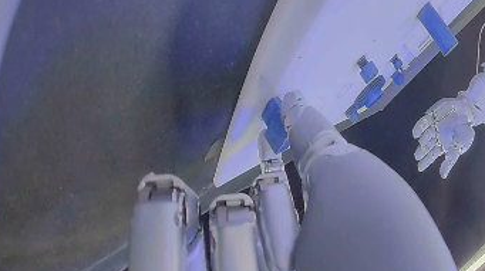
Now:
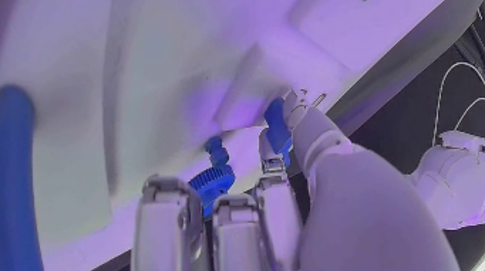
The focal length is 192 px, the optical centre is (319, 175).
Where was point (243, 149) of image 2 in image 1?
[389, 69]
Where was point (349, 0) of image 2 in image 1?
[454, 2]
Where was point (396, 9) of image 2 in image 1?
[464, 0]
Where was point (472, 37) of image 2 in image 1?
out of view
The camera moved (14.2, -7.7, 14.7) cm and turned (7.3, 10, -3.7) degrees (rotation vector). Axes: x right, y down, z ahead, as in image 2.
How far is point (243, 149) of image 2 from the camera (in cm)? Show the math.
Match in image 1: (389, 69)
Lens distortion: too large to triangulate
Depth: about 17.4 cm
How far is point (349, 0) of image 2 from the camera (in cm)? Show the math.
Match in image 1: (454, 2)
Lens distortion: too large to triangulate
Depth: about 8.4 cm
